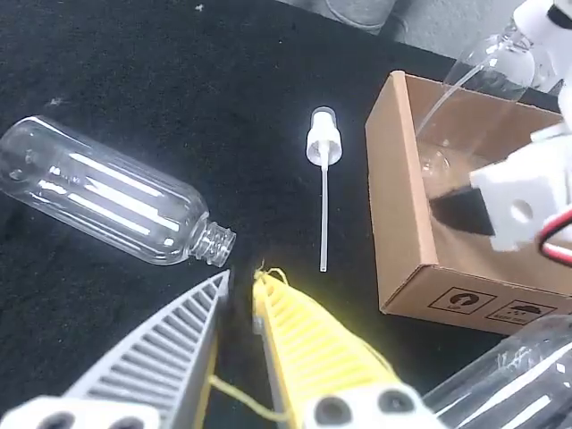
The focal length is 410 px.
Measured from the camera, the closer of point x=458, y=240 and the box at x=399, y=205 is the box at x=399, y=205.
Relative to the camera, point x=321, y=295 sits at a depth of 21.5 cm.
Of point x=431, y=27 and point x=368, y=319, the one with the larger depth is point x=431, y=27.
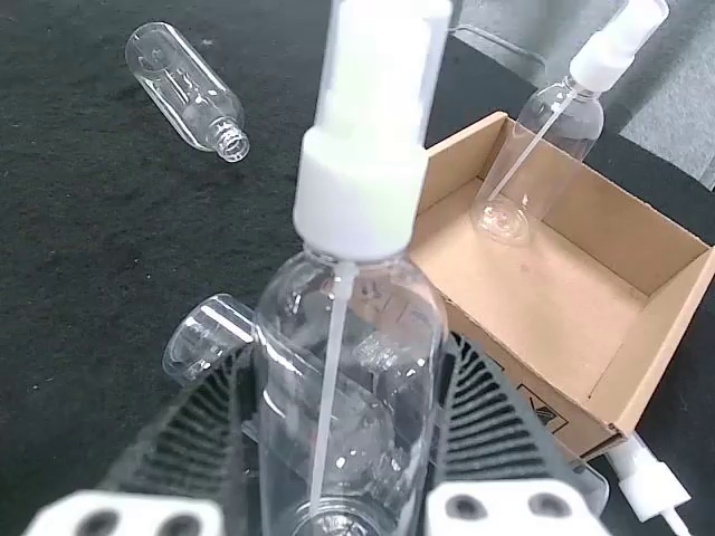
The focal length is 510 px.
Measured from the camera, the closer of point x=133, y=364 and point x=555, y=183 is point x=133, y=364.
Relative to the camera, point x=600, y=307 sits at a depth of 29.5 cm.
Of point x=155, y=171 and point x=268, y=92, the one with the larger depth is point x=268, y=92.
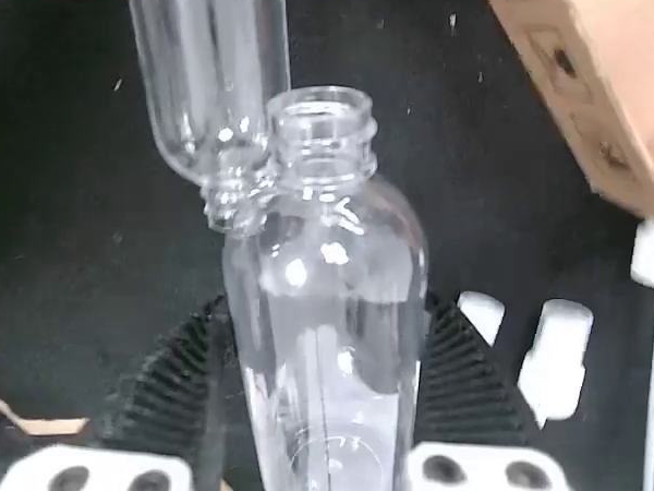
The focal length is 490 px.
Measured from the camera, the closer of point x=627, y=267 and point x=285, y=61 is point x=285, y=61.
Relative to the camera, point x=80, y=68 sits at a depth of 16.0 cm.
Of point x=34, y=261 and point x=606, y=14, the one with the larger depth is point x=34, y=261.
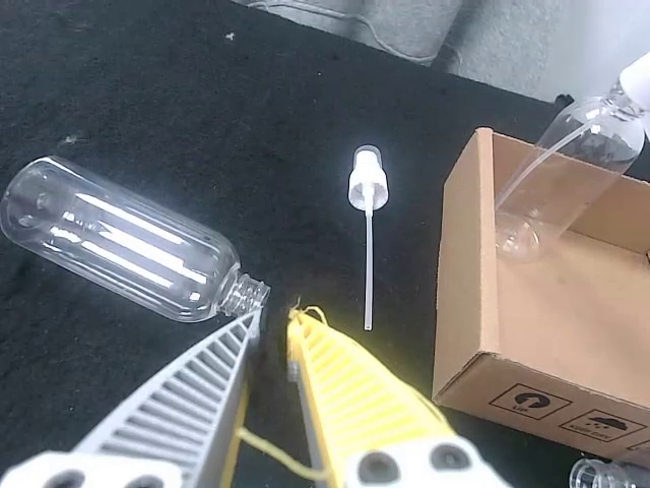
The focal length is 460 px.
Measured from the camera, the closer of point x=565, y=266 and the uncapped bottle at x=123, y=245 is the uncapped bottle at x=123, y=245.
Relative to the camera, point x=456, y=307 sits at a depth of 20.9 cm.
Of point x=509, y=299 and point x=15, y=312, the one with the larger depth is point x=509, y=299.
